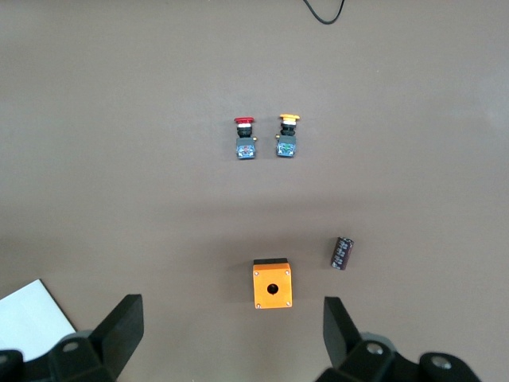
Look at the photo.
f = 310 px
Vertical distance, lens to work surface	622 millimetres.
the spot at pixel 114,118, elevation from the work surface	0 millimetres.
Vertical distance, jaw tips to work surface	468 millimetres.
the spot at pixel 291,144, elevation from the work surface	28 millimetres.
